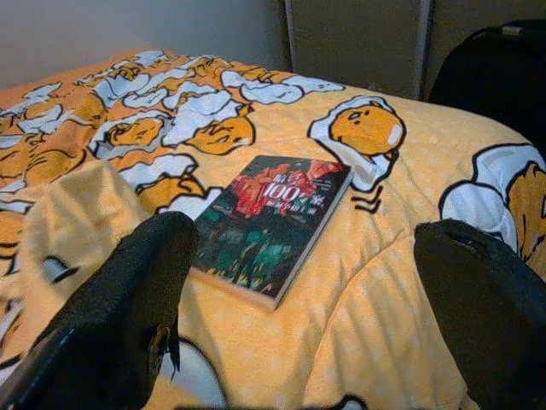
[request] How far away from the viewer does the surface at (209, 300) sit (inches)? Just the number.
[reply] 12.5
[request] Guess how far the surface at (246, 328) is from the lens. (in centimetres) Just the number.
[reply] 29.6
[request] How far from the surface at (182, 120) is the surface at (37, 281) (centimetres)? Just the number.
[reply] 46.8
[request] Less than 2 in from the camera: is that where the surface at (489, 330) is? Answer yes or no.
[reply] no
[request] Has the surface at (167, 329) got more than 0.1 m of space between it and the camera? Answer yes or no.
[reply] no
